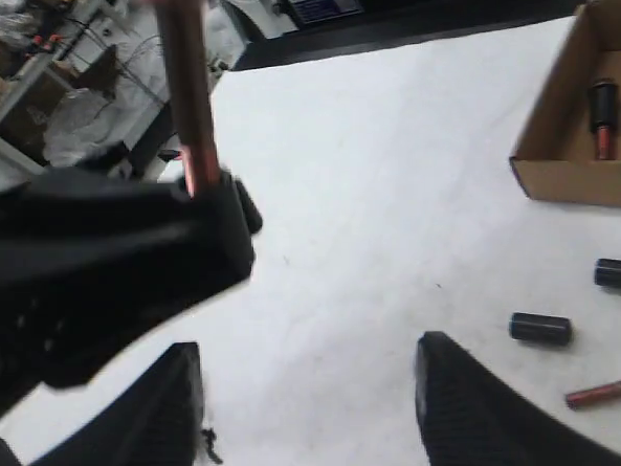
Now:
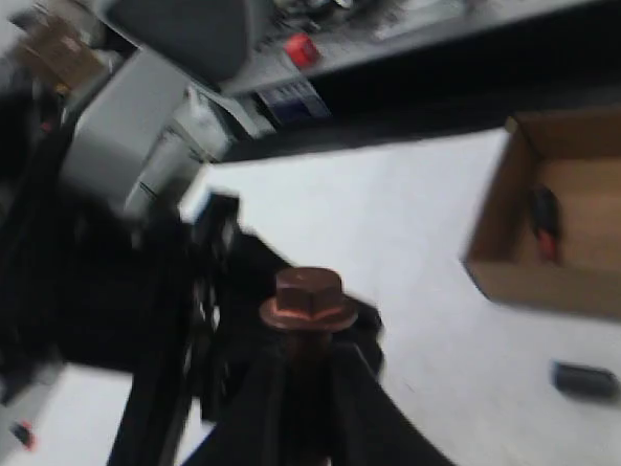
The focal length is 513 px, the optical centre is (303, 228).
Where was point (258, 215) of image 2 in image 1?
[278, 125]
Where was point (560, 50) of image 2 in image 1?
out of view
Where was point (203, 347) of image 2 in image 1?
moved
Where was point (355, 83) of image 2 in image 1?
out of view
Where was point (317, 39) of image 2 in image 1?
out of view
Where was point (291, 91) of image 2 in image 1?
out of view
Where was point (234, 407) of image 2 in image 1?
on the gripper
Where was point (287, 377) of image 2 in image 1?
on the gripper
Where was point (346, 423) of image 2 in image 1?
on the gripper
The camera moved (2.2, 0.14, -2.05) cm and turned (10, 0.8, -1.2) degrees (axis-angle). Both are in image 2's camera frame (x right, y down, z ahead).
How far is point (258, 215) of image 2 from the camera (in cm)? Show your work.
In image 1: (278, 125)
Lens distortion: small
With the camera's turn undone = (278, 125) rotated by (-10, -0.8, 1.2) degrees = (273, 215)
Disparity in x = 273 − 258 = 15 px
Pixels from centre = 273 − 303 = -30 px
Depth = (focal length × move right − pixels from centre × move ahead) ÷ disparity = (513 × 2.2 − (-30) × (-2.05)) ÷ 15 = (1128.6 − 61.5) ÷ 15 = 1067.1 ÷ 15 = 71.1 cm
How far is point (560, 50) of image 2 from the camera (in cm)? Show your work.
In image 1: out of view, so can't triangulate
Depth ≈ 55.4 cm
